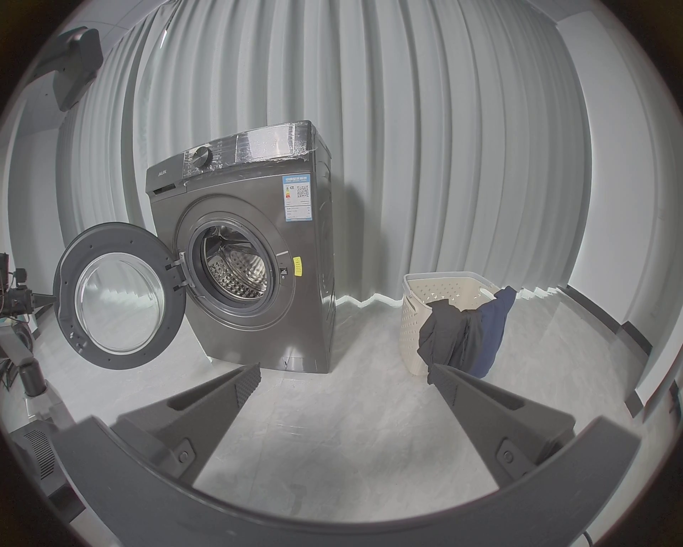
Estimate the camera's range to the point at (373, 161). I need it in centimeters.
Approximately 84.6 centimeters.
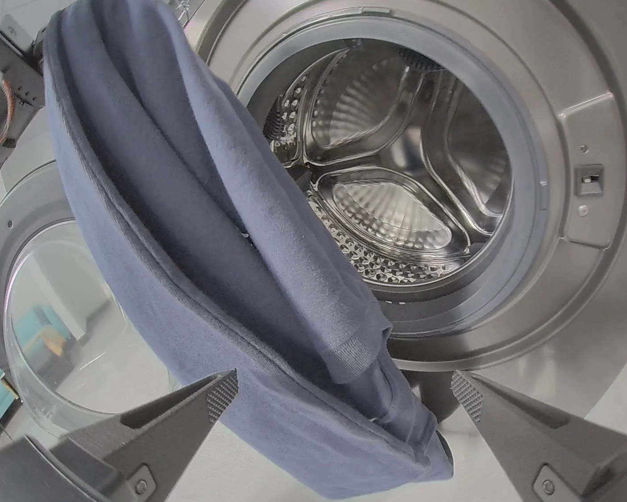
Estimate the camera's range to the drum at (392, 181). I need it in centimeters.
Approximately 45.6 centimeters.
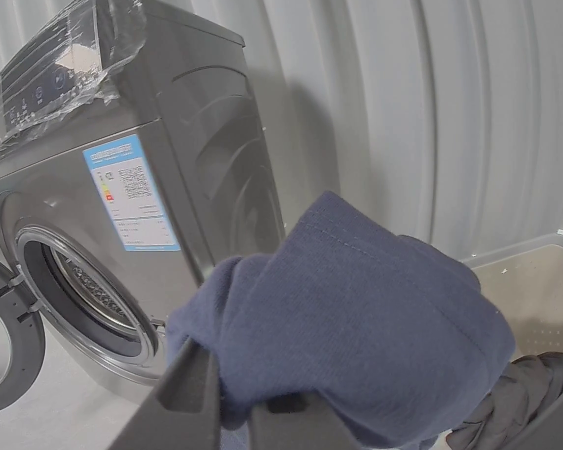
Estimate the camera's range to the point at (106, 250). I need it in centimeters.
Approximately 24.3 centimeters.
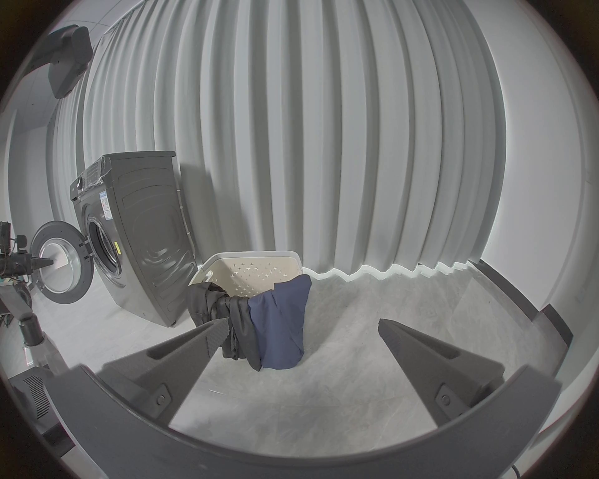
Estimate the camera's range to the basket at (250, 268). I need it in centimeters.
Approximately 69.8 centimeters.
